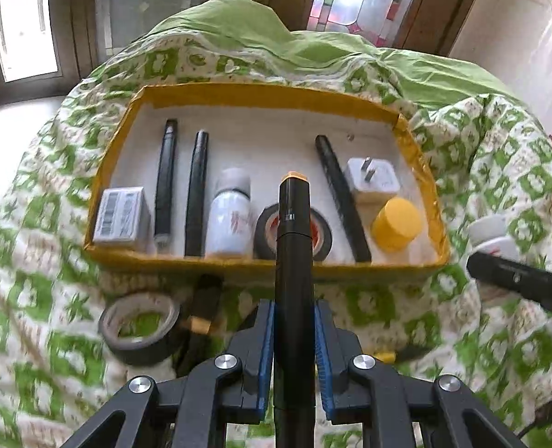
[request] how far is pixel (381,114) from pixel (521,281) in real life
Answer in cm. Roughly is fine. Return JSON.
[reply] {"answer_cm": 24}
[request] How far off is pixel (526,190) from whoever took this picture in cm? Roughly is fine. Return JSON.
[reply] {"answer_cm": 21}
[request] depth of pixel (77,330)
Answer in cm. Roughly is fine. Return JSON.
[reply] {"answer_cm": 15}
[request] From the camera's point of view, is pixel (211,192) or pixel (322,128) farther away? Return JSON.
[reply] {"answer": "pixel (322,128)"}
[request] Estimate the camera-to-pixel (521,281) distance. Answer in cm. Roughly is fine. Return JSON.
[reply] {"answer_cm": 11}
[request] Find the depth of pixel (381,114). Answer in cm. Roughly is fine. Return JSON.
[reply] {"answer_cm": 29}
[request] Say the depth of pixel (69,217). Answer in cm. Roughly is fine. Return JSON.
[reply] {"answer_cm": 19}
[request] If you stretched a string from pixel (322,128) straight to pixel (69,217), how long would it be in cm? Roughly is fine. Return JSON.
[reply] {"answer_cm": 27}
